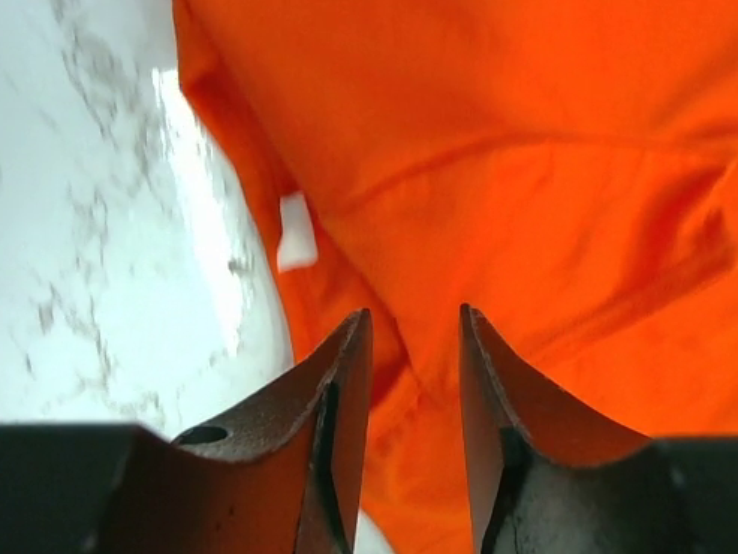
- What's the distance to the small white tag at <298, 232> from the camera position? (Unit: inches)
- 8.9 inches.
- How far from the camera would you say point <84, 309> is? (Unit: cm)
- 22.9 centimetres.
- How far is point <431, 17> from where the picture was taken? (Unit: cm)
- 19.5 centimetres.
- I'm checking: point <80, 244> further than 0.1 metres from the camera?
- Yep.
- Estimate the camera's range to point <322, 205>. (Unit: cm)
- 21.8 centimetres.
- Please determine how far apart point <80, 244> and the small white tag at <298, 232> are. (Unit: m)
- 0.078 metres.
